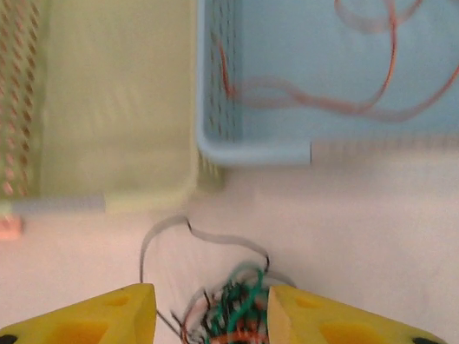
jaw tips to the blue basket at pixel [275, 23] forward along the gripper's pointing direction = 24 centimetres
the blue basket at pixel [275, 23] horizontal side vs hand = right
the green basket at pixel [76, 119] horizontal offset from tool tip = left 13 centimetres
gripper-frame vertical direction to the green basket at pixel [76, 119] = down
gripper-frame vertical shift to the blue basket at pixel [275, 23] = up 6 centimetres
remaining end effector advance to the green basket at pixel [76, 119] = 26 centimetres
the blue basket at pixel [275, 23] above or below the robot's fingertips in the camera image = above
